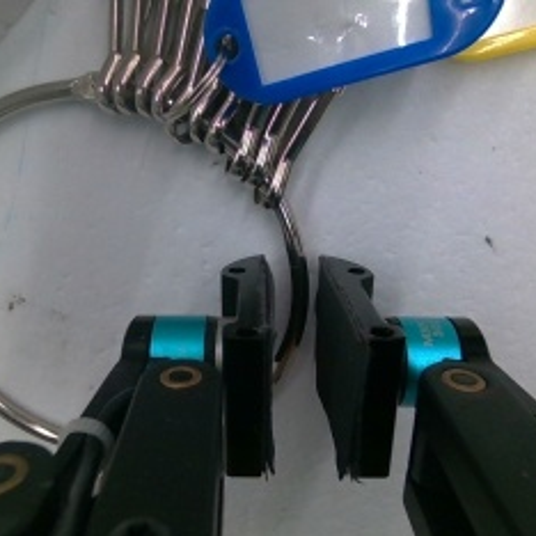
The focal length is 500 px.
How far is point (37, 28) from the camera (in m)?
0.099
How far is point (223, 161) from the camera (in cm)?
10.3
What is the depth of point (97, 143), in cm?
10.4
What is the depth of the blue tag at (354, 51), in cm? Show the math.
Actual size ≈ 4.1 cm
Edges: (207, 51), (459, 51)
Size in pixels = 459 - 207 = 252 px
Depth = focal length × actual size / size in pixels = 500 × 4.1 / 252 = 8.1 cm
